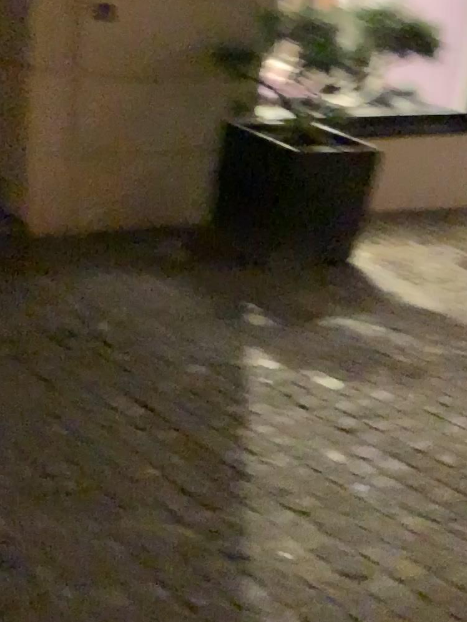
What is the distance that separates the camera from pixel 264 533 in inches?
99.9

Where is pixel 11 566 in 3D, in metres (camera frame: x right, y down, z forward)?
(-0.52, 0.59, 2.26)

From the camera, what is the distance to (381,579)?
2.37 meters

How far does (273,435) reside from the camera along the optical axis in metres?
3.17

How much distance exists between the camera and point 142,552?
2.38 m

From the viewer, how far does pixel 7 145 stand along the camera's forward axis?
16.5ft

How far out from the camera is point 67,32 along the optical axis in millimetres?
4874

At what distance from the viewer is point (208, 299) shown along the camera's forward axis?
4.55 meters

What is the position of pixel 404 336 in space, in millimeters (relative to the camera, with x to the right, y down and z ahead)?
(739, 115, 4363)

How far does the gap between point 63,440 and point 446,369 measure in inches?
67.8

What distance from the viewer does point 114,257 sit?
5012 millimetres

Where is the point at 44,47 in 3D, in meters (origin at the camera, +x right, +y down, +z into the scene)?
(-0.89, -1.24, 4.81)

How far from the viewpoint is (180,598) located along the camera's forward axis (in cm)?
220
